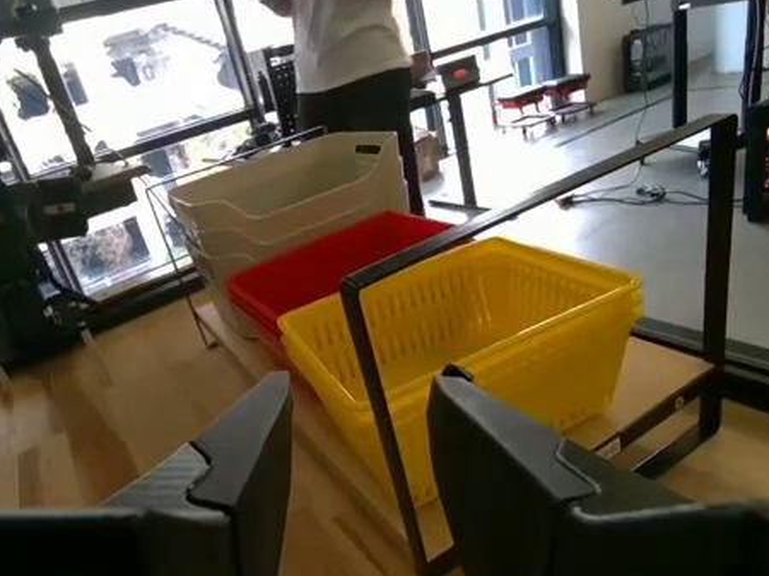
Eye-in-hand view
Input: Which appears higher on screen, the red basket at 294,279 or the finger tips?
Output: In the image, the red basket at 294,279 appears higher than the finger tips.
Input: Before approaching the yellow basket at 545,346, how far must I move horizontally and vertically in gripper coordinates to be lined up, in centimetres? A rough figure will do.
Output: Move 10 cm to the right and 6 cm down.
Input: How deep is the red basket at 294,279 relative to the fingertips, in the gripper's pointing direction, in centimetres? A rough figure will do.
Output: Something like 33 cm.
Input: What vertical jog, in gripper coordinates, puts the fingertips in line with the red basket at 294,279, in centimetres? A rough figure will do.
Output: In the end effector's frame, the vertical correction needed to align with the red basket at 294,279 is 9 cm down.
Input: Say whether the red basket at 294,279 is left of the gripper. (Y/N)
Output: Y
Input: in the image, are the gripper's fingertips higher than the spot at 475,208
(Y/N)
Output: N.
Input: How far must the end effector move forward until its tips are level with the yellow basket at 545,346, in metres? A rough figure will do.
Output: Looks like 0.14 m.
